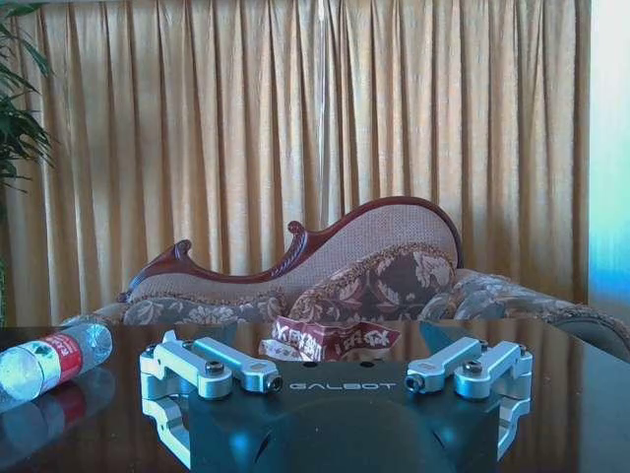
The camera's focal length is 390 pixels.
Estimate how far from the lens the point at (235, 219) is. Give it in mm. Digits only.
2427
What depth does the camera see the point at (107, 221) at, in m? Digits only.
2.467
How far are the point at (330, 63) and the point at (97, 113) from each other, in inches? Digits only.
58.8
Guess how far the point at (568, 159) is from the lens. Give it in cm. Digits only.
237.6
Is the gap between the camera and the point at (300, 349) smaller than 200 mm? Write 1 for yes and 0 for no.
0
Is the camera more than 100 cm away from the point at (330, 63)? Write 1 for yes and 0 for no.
1
